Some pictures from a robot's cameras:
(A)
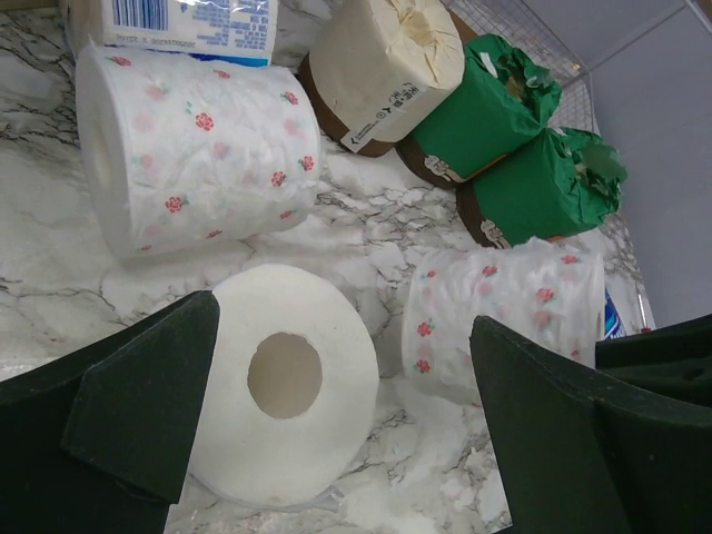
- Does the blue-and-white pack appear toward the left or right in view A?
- Left.
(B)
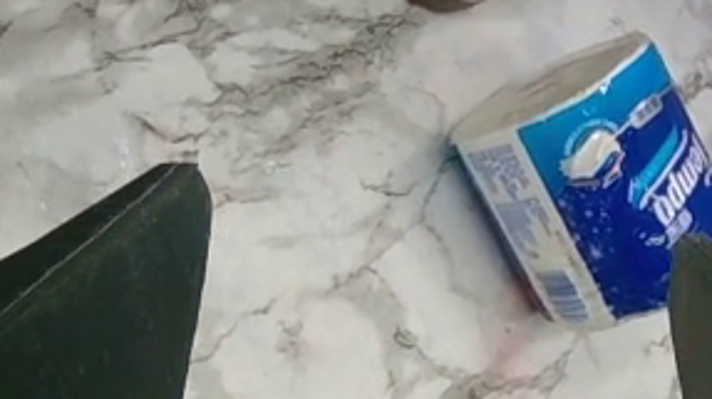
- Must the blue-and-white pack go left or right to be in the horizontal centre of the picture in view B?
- Left.
